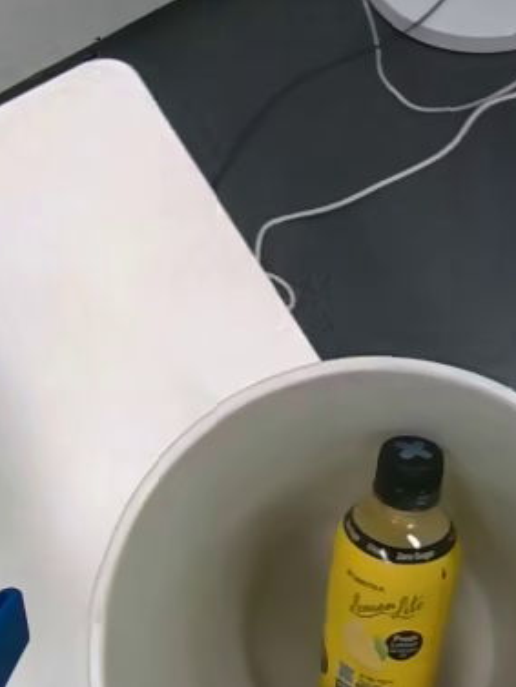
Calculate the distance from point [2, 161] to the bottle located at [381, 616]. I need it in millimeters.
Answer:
529
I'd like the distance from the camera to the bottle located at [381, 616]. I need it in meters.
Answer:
0.325
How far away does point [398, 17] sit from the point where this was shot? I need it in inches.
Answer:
63.4
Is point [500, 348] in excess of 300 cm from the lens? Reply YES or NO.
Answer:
NO.
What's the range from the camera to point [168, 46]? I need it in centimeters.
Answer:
171.6
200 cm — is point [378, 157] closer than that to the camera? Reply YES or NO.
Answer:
YES.
